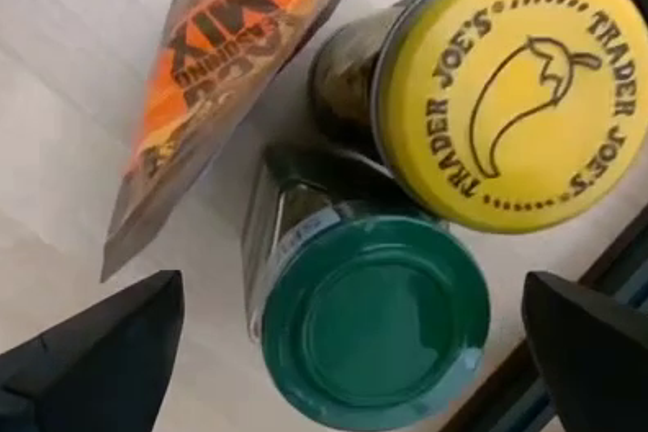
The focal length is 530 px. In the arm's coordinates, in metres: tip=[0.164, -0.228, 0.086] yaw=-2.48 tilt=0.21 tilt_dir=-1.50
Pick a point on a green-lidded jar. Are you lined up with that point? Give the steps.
Green-lidded jar: pixel (375, 319)
Where the gripper would land: (354, 290)
Error right in the picture: about 0.001 m
Error up in the picture: about -0.001 m
Picture right, in the arm's axes = (cos(yaw), sin(yaw)) = (cos(-2.48), sin(-2.48)) = (-0.789, -0.614)
Picture up, in the arm's axes = (-sin(yaw), cos(yaw)) = (0.614, -0.789)
Move = error right * picture right + error up * picture up = 0.001 * (-0.789, -0.614) + (-0.001) * (0.614, -0.789) = (-0.001, 0.000) m
Target = tip + move = (0.164, -0.228) + (-0.001, 0.000) = (0.163, -0.228) m
Length of the move = sqrt((-0.001)^2 + 0.000^2) = 0.001 m
Lined up (within 0.02 m)? 0.001 < 0.02, so yes
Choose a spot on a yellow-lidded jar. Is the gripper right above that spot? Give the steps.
Yellow-lidded jar: pixel (516, 67)
Where the gripper would land: (354, 290)
Error right in the picture: about 0.023 m
Error up in the picture: about 0.044 m
Picture right, in the arm's axes = (cos(yaw), sin(yaw)) = (cos(-2.48), sin(-2.48)) = (-0.789, -0.614)
Picture up, in the arm's axes = (-sin(yaw), cos(yaw)) = (0.614, -0.789)
Move = error right * picture right + error up * picture up = 0.023 * (-0.789, -0.614) + 0.044 * (0.614, -0.789) = (0.009, -0.049) m
Target = tip + move = (0.164, -0.228) + (0.009, -0.049) = (0.173, -0.277) m
Length of the move = sqrt(0.009^2 + (-0.049)^2) = 0.050 m
Lined up (within 0.02 m)? 0.050 >= 0.02, so no
